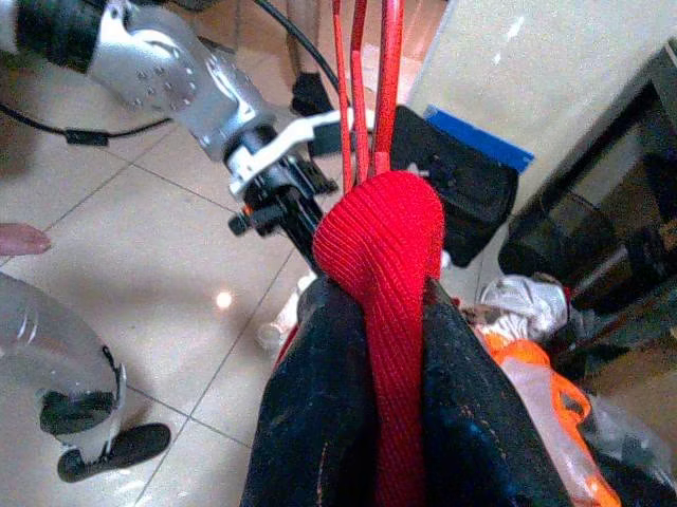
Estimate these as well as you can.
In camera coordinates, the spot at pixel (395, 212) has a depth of 7.4 cm.
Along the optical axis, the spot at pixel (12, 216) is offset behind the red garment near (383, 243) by 99.2 cm.
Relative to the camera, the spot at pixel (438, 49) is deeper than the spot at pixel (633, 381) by 37.6 cm.
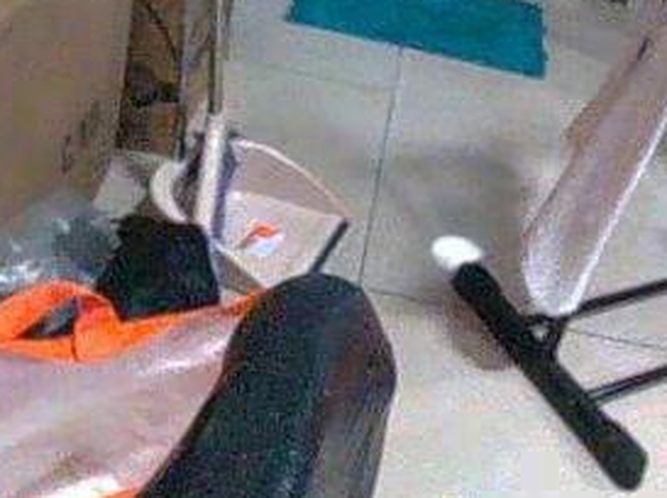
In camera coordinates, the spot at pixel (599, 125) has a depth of 104.7 cm.
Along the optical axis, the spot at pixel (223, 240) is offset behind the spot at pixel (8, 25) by 35.1 cm.
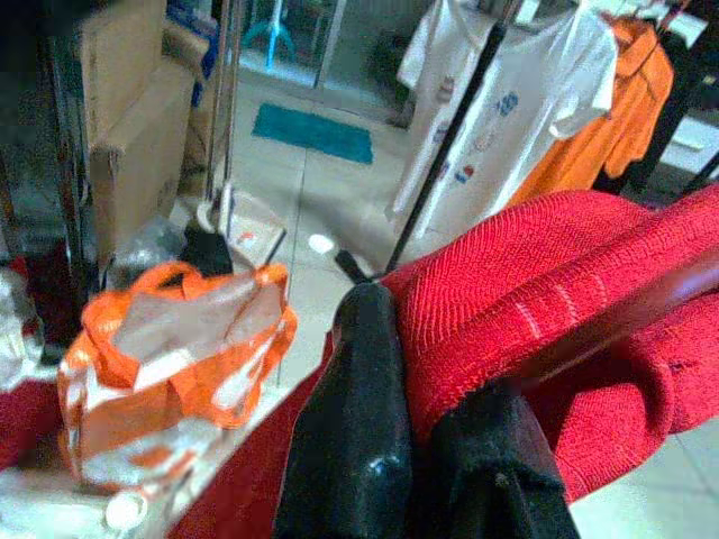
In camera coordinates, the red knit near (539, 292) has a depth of 6.3 cm.
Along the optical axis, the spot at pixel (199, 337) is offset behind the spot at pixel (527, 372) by 74.5 cm.
